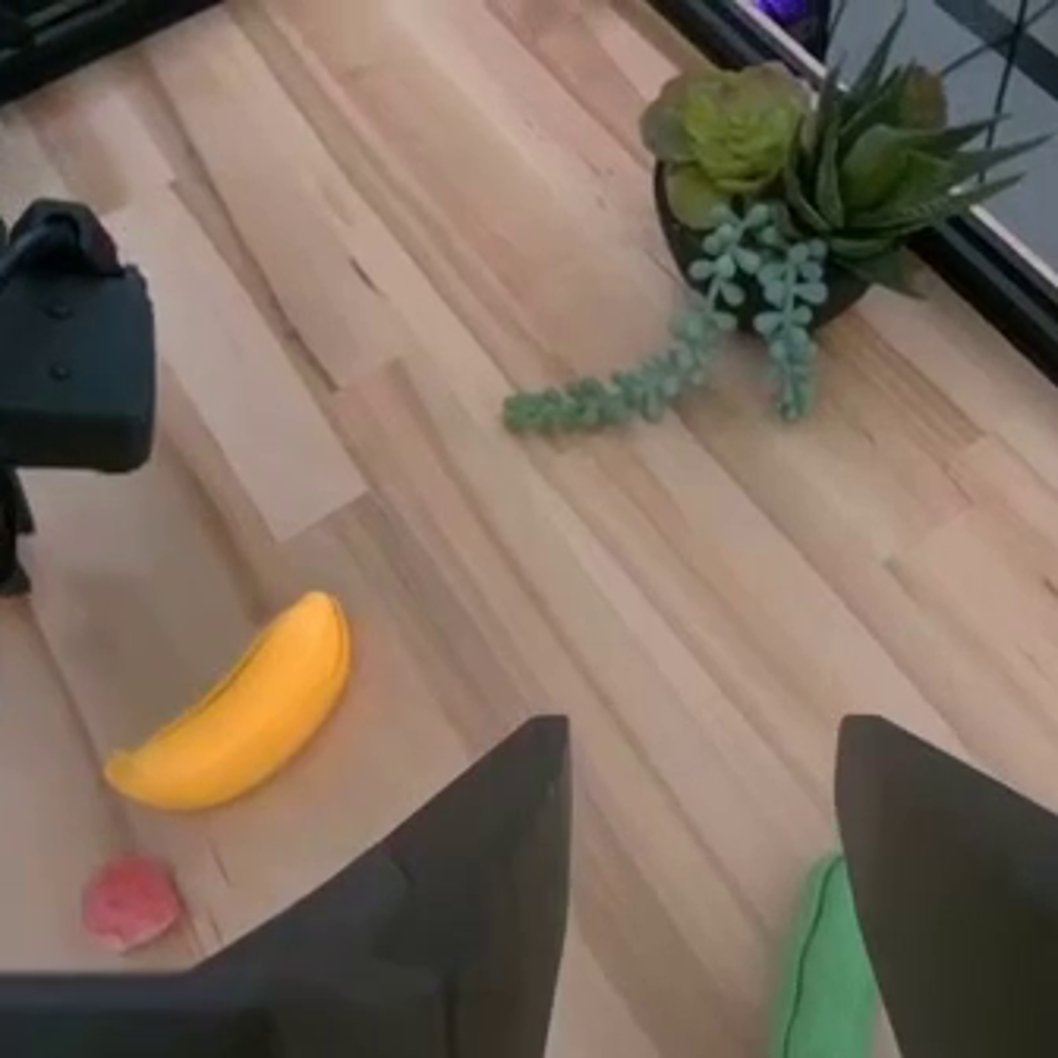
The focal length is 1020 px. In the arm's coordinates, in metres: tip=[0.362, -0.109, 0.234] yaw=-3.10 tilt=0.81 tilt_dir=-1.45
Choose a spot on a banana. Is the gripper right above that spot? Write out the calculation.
Banana: pixel (221, 750)
Where the gripper would land: (717, 958)
Gap right in the image: about -0.161 m
Gap up in the image: about 0.063 m
Image right, in the arm's axes = (cos(yaw), sin(yaw)) = (cos(-3.10), sin(-3.10)) = (-0.999, -0.042)
Image up, in the arm's axes = (-sin(yaw), cos(yaw)) = (0.042, -0.999)
Move = gap right * image right + gap up * image up = -0.161 * (-0.999, -0.042) + 0.063 * (0.042, -0.999) = (0.163, -0.056) m
New position = tip + move = (0.362, -0.109) + (0.163, -0.056) = (0.525, -0.165) m
Distance to move = sqrt(0.163^2 + (-0.056)^2) = 0.172 m
Lined up (within 0.02 m)? 0.172 >= 0.02, so no
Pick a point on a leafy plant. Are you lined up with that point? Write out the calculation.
Leafy plant: pixel (725, 114)
Where the gripper would land: (717, 958)
Gap right in the image: about 0.015 m
Gap up in the image: about 0.288 m
Image right, in the arm's axes = (cos(yaw), sin(yaw)) = (cos(-3.10), sin(-3.10)) = (-0.999, -0.042)
Image up, in the arm's axes = (-sin(yaw), cos(yaw)) = (0.042, -0.999)
Move = gap right * image right + gap up * image up = 0.015 * (-0.999, -0.042) + 0.288 * (0.042, -0.999) = (-0.003, -0.288) m
New position = tip + move = (0.362, -0.109) + (-0.003, -0.288) = (0.359, -0.397) m
Distance to move = sqrt((-0.003)^2 + (-0.288)^2) = 0.288 m
Lined up (within 0.02 m)? 0.288 >= 0.02, so no
